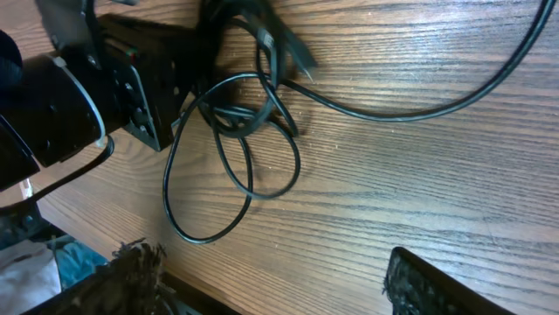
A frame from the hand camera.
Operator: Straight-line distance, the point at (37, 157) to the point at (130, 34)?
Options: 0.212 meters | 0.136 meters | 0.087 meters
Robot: 0.087 meters
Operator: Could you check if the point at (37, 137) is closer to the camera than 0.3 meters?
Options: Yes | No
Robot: Yes
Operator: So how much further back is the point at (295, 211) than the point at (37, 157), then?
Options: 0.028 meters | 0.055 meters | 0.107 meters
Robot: 0.107 meters
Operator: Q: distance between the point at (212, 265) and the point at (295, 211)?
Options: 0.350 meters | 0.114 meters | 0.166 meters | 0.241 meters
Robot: 0.166 meters
